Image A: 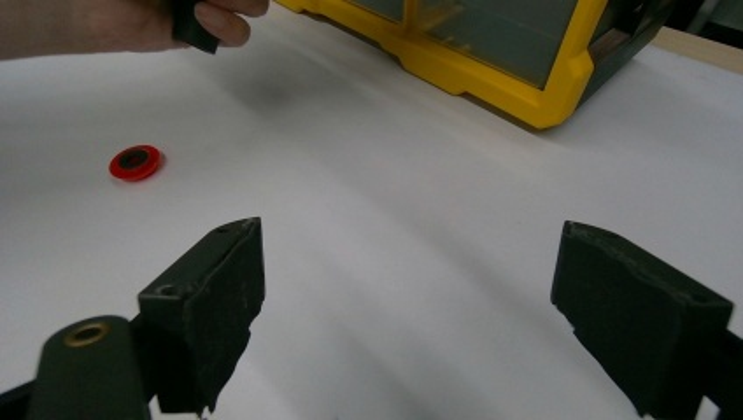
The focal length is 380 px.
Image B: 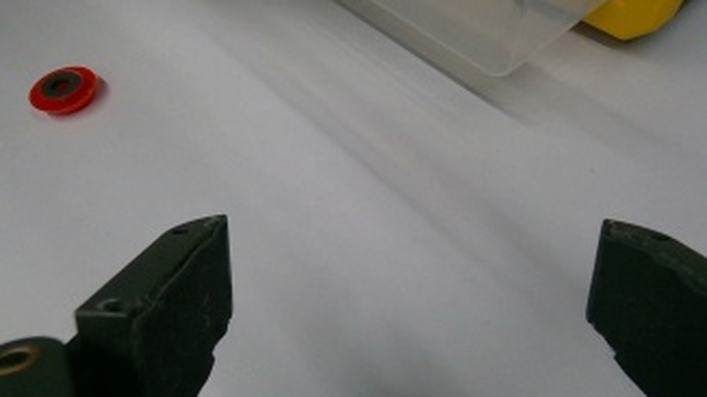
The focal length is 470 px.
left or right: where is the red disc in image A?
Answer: Left.
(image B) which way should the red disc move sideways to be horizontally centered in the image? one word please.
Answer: Right.
